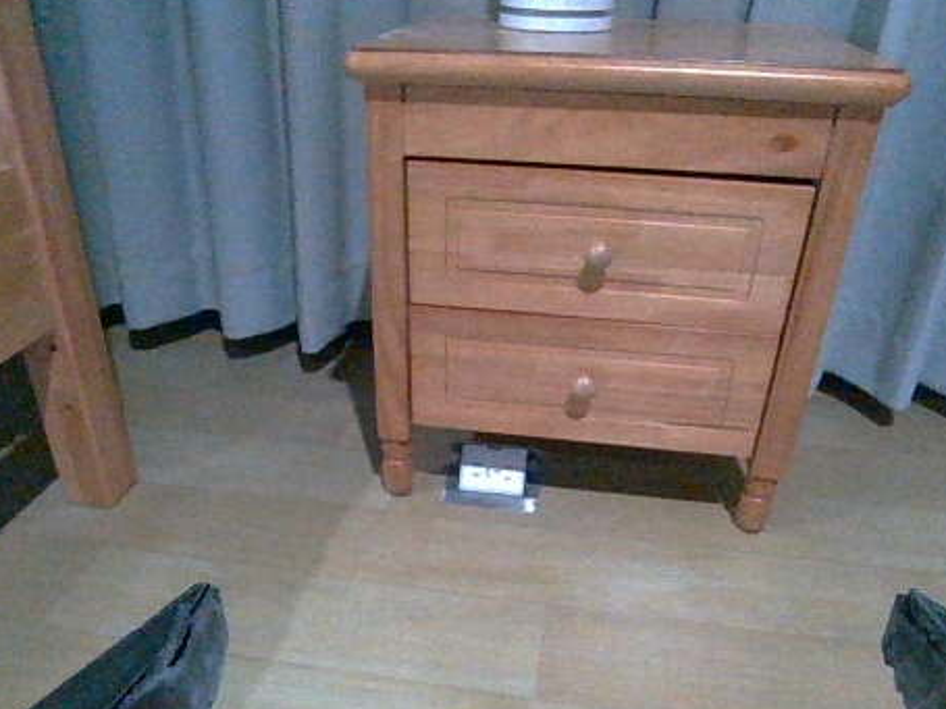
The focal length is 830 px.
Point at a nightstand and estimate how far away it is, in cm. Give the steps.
Location: (614, 211)
Edges: (375, 237), (834, 286)
Span in pixels = √((834 - 375)² + (286 - 237)²) = 462 px
Real span ≈ 42.7 cm
Distance from the camera = focal length · real span / span in pixels = 830 · 42.7 / 462 = 76.7 cm
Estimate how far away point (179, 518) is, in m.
0.925
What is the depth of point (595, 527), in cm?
94.2
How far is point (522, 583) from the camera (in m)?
0.861
